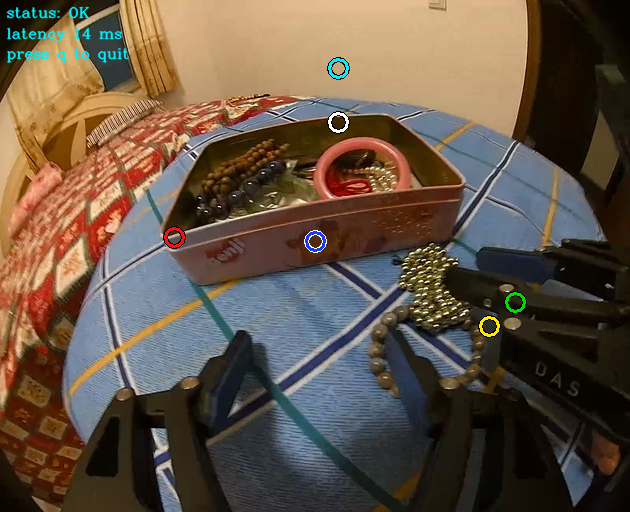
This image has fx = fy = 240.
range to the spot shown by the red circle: 121mm
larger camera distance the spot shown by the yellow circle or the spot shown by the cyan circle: The spot shown by the cyan circle
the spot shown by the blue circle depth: 140mm
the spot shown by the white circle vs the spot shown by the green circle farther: The spot shown by the white circle
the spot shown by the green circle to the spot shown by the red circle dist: 170mm
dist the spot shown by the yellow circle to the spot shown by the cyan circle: 1529mm
